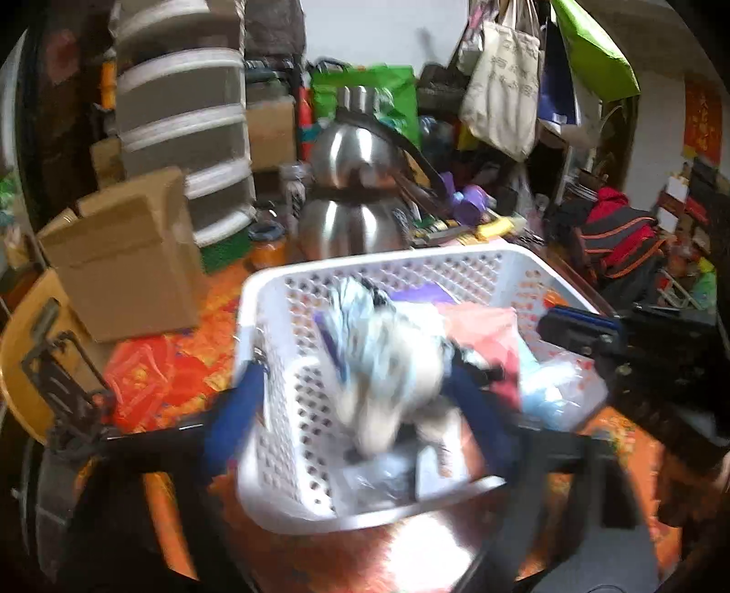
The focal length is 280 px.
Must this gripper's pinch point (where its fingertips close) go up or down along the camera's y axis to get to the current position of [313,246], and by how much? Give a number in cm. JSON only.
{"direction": "up", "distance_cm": 8.7}

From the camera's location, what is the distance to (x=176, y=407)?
0.811 feet

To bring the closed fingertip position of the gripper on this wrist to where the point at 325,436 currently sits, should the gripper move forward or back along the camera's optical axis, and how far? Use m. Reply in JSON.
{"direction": "forward", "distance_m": 0.103}

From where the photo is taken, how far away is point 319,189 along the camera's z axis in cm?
32.7

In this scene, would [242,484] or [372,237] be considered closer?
[242,484]

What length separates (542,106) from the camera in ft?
1.671

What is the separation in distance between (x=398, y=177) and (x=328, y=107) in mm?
759

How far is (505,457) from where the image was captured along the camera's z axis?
6.1cm

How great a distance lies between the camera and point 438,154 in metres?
0.992

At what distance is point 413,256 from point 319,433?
189mm

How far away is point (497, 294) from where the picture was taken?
1.015 ft

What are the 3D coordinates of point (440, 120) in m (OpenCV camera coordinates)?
(0.329, -0.671, 0.943)

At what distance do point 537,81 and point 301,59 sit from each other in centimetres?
70.8

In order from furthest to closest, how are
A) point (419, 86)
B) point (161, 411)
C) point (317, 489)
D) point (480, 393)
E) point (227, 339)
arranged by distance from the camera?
point (419, 86) → point (227, 339) → point (161, 411) → point (317, 489) → point (480, 393)

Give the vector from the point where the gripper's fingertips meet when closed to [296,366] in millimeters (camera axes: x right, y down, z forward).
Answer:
(-66, 50, 159)

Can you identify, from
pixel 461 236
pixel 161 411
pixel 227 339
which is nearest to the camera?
pixel 161 411

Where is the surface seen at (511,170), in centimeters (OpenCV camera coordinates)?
(48.9, -37.3, 74.0)

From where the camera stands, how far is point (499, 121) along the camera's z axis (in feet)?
1.989

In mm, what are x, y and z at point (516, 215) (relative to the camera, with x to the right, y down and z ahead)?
(411, -188, 625)

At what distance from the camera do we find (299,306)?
25.0 centimetres

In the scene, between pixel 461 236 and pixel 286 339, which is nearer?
pixel 286 339

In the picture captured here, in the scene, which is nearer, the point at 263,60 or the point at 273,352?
the point at 273,352

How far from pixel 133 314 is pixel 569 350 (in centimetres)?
44.5

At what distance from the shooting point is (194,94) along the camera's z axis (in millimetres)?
282

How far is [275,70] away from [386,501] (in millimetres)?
984

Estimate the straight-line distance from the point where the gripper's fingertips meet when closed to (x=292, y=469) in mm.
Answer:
137

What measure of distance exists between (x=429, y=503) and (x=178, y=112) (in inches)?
19.44
